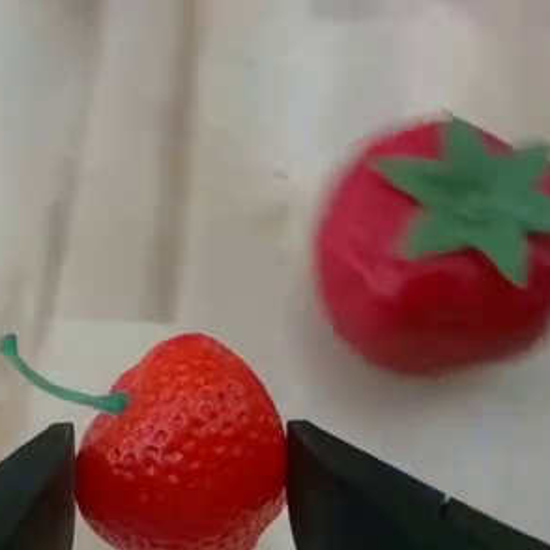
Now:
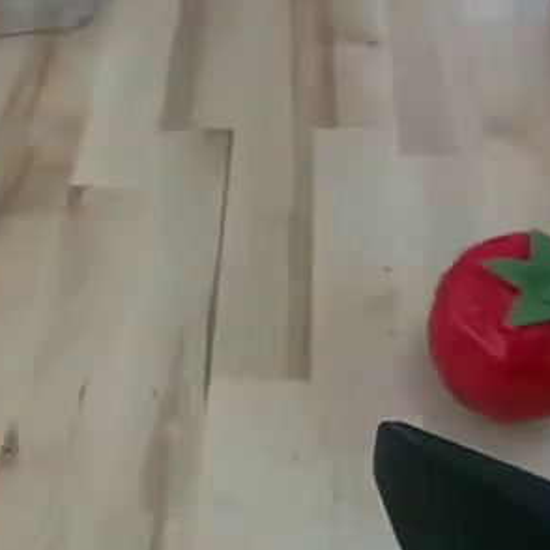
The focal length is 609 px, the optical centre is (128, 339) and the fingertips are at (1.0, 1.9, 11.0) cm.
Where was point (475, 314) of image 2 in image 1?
[364, 239]
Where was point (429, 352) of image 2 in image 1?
[316, 286]
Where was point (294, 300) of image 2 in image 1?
[163, 215]
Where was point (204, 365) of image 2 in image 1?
[42, 301]
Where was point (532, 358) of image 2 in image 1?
[433, 298]
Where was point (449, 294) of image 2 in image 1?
[335, 211]
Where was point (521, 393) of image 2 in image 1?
[421, 341]
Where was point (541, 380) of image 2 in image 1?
[445, 326]
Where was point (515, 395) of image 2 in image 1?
[415, 344]
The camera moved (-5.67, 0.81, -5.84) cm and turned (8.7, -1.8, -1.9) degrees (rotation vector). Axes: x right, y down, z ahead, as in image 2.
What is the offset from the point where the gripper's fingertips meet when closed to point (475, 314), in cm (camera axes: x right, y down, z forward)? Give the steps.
In image 1: (364, 239)
Lens distortion: small
Corrected for the turn = (364, 239) rotated by (-8.7, 1.8, 1.9) degrees = (385, 340)
Parallax in x = 385 - 475 = -90 px
Pixels from centre = 385 - 128 = 257 px
Depth = (focal length * move right - pixels from centre * move ahead) / parallax = (609 * (-5.67) - 257 * (-5.84)) / (-90) = (-3453.03 - (-1500.88)) / (-90) = -1952.15 / (-90) = 21.7 cm
Right of the camera = (x - centre x) * depth / focal length = (475 - 128) * 21.7 / 609 = 12.4 cm
Down from the camera = (y - centre y) * depth / focal length = (314 - 339) * 21.7 / 609 = -0.9 cm
Offset = (right, down, depth) - fingertips = (12.4, -0.9, 21.7) - (1.0, 1.9, 11.0) = (11.4, -2.8, 10.7) cm
Between the fingers? no
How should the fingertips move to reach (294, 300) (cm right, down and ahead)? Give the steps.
In image 1: (163, 215)
Lens distortion: small
Corrected for the turn = (163, 215) rotated by (-8.7, 1.8, 1.9) degrees = (184, 310)
Parallax in x = 184 - 294 = -110 px
Pixels from centre = 184 - 128 = 56 px
Depth = (focal length * move right - pixels from centre * move ahead) / parallax = (609 * (-5.67) - 56 * (-5.84)) / (-110) = (-3453.03 - (-327.04)) / (-110) = -3125.99 / (-110) = 28.4 cm
Right of the camera = (x - centre x) * depth / focal length = (294 - 128) * 28.4 / 609 = 7.7 cm
Down from the camera = (y - centre y) * depth / focal length = (300 - 339) * 28.4 / 609 = -1.8 cm
Offset = (right, down, depth) - fingertips = (7.7, -1.8, 28.4) - (1.0, 1.9, 11.0) = (6.7, -3.7, 17.4) cm
Between the fingers? no
